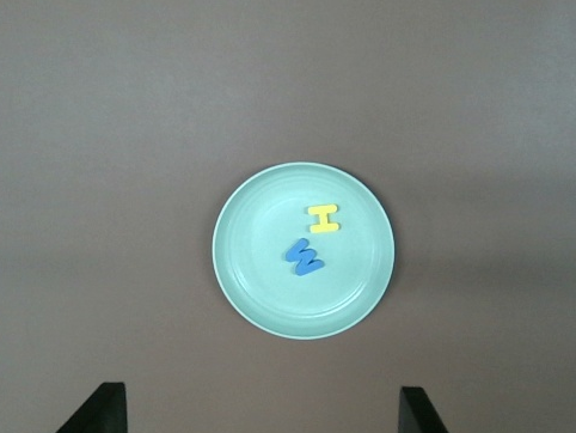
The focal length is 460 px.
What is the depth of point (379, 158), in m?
0.507
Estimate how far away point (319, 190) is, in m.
0.510
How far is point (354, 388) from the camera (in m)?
0.562
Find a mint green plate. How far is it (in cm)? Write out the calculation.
Location: (263, 218)
Endpoints: (213, 251), (393, 251)
Size in pixels = 393 - 213 = 180 px
Real size ~ 19.9 cm
Depth = focal length * real size / size in pixels = 460 * 19.9 / 180 = 50.9 cm
